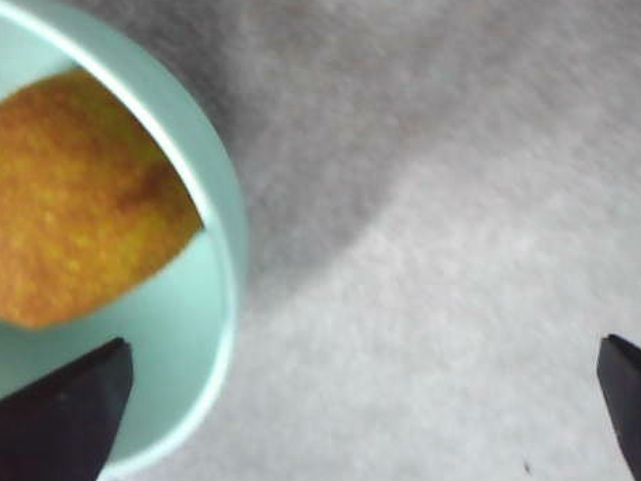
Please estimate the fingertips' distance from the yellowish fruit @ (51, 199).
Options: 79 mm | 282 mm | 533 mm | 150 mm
79 mm
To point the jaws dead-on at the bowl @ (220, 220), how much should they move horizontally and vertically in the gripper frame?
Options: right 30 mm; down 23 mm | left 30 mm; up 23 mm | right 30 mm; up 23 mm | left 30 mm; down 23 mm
left 30 mm; up 23 mm
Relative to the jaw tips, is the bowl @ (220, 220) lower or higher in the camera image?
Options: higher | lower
higher
